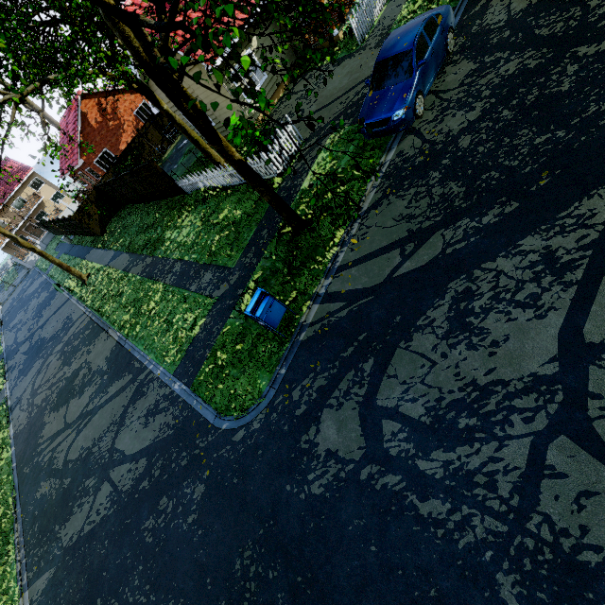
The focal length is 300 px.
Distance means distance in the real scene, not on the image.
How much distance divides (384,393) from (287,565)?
324cm

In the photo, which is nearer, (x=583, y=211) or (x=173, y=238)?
(x=583, y=211)

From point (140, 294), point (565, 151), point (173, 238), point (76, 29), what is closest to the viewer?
point (565, 151)

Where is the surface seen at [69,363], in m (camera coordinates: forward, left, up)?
(15.44, 11.89, -3.11)

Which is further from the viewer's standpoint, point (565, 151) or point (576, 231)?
point (565, 151)

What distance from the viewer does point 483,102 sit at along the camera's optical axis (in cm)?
763

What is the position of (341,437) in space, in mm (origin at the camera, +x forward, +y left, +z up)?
(5531, -717, -2463)

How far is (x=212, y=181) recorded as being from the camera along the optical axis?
14.4 meters

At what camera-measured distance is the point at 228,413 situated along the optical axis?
7.43 m

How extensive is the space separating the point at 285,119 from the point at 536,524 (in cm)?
1582

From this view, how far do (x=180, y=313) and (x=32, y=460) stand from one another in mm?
8998

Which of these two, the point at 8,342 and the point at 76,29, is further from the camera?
the point at 8,342

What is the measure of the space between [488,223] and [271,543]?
23.5ft

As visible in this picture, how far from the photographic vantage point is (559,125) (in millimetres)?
6098

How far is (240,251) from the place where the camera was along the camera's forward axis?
10.8 m

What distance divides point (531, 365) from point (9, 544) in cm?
1607

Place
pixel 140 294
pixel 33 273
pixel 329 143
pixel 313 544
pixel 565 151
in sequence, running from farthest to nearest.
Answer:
1. pixel 33 273
2. pixel 140 294
3. pixel 329 143
4. pixel 565 151
5. pixel 313 544

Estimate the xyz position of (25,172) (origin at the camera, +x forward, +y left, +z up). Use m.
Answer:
(46.88, 42.99, 20.14)

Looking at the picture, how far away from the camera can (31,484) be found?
11.5m

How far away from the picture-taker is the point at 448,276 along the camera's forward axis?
5.87 m

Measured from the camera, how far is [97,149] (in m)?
30.4

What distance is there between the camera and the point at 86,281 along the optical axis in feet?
68.9

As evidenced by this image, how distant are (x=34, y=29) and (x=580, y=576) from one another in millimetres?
38507
